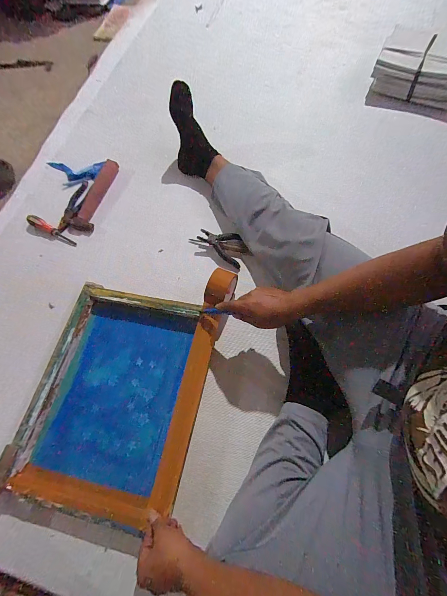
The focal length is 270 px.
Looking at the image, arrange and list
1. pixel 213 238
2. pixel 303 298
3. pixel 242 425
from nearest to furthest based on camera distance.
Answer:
pixel 303 298
pixel 242 425
pixel 213 238

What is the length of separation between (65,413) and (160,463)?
0.234 metres

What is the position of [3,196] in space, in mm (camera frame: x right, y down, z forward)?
(-733, -338, 891)

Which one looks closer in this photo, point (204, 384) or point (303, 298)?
point (303, 298)

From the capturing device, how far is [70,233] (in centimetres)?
75.7

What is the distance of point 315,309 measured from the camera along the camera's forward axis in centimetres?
49.8

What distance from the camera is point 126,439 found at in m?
0.577

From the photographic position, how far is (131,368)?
0.633 meters

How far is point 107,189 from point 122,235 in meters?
0.166

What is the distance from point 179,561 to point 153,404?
0.271 meters

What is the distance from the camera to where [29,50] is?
120.0 centimetres

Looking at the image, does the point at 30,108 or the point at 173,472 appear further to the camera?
the point at 30,108

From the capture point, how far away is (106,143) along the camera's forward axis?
3.553 feet

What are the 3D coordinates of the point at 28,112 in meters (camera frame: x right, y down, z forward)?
(-0.760, -0.722, 1.042)

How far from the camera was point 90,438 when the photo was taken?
572mm

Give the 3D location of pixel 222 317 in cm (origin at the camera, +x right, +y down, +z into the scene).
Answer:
(-0.1, 4.6, 62.5)

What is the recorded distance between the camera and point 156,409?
0.604 m

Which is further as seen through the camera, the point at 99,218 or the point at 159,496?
the point at 99,218

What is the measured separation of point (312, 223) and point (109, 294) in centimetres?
50.0

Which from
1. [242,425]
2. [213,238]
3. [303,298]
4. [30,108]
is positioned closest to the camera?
[303,298]

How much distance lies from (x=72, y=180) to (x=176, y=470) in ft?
2.798

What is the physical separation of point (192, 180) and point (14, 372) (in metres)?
0.699

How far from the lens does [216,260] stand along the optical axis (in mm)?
712
